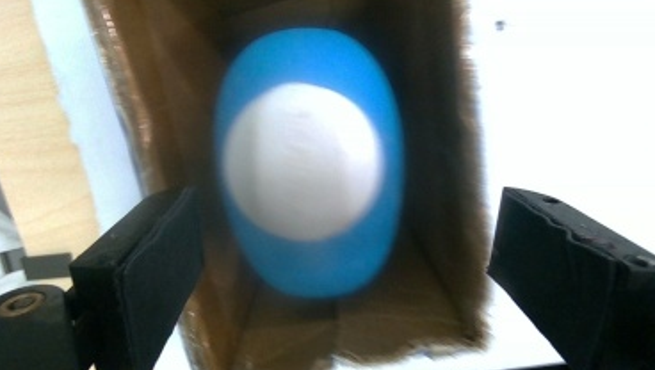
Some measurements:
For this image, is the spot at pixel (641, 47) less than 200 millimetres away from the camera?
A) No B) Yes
A
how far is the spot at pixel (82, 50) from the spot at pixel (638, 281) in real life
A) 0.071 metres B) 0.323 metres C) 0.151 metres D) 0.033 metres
B
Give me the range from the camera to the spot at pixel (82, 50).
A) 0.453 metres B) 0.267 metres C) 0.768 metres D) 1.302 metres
B
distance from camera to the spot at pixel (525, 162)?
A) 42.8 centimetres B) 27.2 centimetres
B
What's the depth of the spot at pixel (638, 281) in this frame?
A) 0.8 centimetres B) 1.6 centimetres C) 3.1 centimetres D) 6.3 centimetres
D
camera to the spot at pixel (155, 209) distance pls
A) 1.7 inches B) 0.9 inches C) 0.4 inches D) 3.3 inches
D
